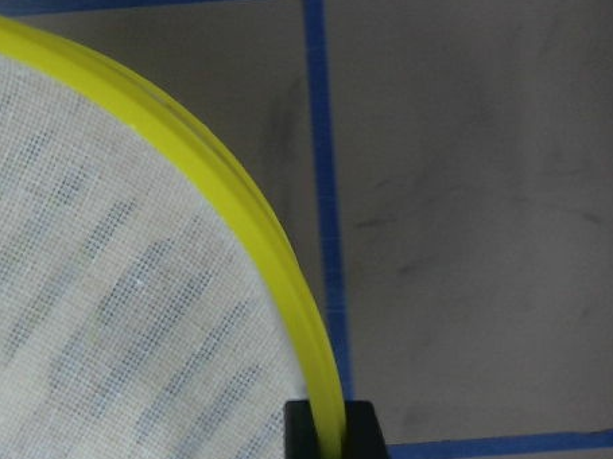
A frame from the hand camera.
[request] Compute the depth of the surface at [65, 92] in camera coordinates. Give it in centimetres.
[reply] 14.5 cm
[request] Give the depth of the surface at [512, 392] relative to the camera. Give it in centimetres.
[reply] 32.3 cm
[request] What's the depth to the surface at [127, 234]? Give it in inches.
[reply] 6.1 in
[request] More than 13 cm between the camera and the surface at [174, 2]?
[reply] yes
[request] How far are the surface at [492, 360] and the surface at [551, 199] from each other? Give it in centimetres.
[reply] 8.6 cm
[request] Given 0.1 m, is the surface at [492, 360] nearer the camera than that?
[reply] no
